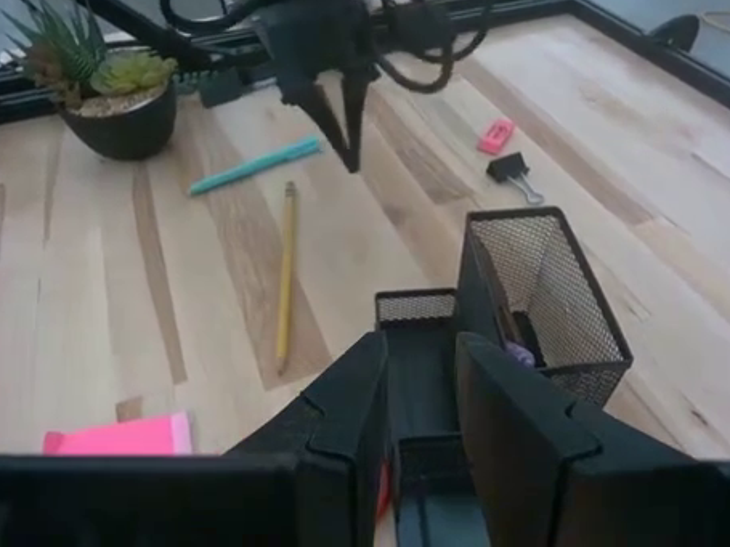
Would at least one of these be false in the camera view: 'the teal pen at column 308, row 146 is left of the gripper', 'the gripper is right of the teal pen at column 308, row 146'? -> no
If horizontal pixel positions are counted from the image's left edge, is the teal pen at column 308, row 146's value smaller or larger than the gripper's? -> smaller
